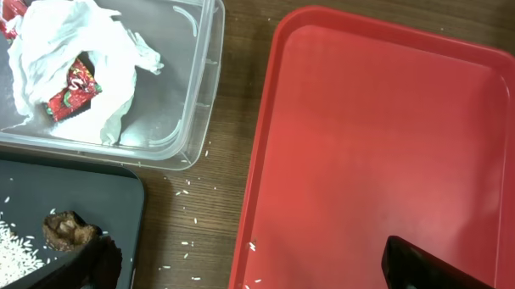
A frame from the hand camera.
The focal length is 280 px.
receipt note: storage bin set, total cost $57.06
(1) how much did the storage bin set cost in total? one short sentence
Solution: the storage bin set cost $57.06 in total.
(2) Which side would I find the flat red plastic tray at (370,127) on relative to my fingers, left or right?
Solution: right
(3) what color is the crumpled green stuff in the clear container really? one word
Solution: white
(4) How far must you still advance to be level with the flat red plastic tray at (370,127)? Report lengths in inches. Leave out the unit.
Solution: 8.2
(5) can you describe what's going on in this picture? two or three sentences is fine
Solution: a wooden table holds an empty red tray, a clear plastic container and a dark tray. the container has crumpled white material and shiny red wrappers in it, while the dark tray has a small brown lump and a pile of white grains. some of the grains are scattered across the table, and dark gripper fingers show at the bottom edge.
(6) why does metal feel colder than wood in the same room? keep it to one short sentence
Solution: metal conducts heat away from your skin faster than wood does.
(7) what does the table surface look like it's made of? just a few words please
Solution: dark brown wood
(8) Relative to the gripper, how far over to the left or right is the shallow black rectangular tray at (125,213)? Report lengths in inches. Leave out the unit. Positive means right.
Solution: -4.7
